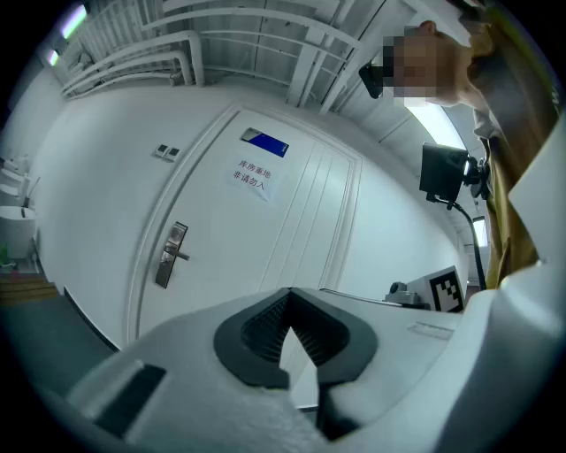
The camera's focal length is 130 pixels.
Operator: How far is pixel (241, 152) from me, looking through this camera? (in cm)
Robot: 70.2
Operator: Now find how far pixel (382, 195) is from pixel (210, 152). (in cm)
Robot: 126.8
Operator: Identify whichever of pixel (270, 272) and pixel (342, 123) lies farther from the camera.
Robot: pixel (342, 123)
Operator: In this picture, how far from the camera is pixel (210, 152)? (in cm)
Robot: 65.8
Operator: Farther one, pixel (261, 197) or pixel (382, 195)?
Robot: pixel (382, 195)
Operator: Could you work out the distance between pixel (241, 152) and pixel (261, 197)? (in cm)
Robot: 30.2
